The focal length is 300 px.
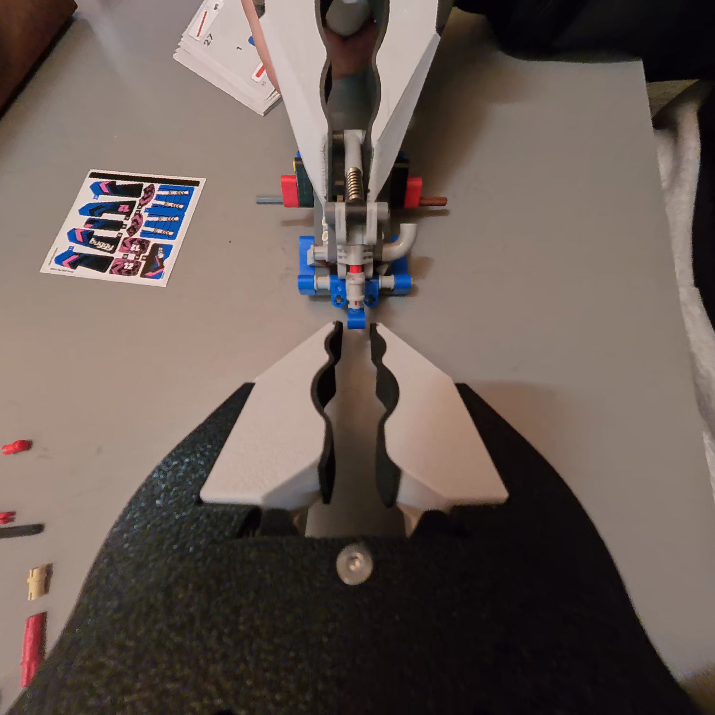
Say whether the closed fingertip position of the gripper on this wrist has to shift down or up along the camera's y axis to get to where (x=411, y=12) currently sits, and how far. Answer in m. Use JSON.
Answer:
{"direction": "up", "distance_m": 0.112}

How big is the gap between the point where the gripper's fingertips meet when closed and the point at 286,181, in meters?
0.08

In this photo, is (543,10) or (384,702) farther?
(543,10)

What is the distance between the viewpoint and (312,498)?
7.2 cm

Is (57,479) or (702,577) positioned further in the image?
(57,479)

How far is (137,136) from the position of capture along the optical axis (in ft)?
0.69

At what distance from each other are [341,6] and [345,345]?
0.16 meters

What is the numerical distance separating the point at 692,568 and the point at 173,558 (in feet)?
0.60

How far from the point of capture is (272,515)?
6.0 cm

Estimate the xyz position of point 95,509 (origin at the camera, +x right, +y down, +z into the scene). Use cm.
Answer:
(-12.5, 7.3, 14.3)

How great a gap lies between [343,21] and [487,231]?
0.13 metres

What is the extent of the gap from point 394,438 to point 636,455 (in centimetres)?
12.7

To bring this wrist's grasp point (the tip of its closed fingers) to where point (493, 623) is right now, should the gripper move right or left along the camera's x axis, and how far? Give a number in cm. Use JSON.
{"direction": "right", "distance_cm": 2.0}

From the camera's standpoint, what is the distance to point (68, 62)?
0.783 feet

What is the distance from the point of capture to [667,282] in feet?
0.50

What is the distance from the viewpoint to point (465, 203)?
17.5cm

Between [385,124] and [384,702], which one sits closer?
[384,702]

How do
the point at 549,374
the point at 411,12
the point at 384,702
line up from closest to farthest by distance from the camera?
the point at 384,702 → the point at 411,12 → the point at 549,374

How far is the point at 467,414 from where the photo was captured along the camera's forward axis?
3.35 inches

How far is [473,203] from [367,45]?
0.10 metres

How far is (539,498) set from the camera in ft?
0.21

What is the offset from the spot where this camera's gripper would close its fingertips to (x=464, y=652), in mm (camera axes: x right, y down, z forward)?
(15, 55, -112)

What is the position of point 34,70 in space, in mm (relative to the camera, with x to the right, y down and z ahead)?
(-257, -228, 238)

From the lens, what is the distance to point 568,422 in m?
0.14

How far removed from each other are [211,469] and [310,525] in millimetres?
83

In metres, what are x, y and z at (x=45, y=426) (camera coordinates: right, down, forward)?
(-0.163, 0.036, 0.157)

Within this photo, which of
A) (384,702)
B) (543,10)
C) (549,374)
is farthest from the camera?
(543,10)
